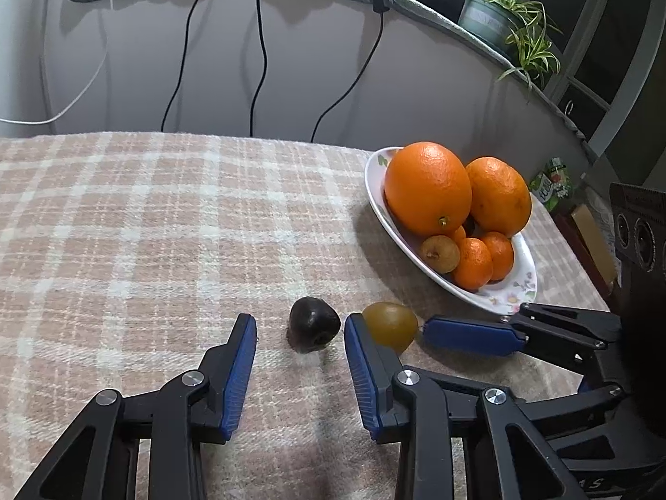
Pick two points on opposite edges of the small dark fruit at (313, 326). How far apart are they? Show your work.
Real size ~ 2.6 cm
Edge pixels: (310, 351), (317, 298)
Size in pixels = sqrt((317 - 310)**2 + (351 - 298)**2) = 53 px
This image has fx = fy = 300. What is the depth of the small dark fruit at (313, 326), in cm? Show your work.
Distance from the camera = focal length * real size / size in pixels = 300 * 2.6 / 53 = 14.7 cm
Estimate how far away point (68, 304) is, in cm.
11.4
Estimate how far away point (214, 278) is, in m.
0.15
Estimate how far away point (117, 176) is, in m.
0.18
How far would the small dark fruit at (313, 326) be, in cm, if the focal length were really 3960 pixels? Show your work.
Distance from the camera = focal length * real size / size in pixels = 3960 * 2.6 / 53 = 194.3 cm
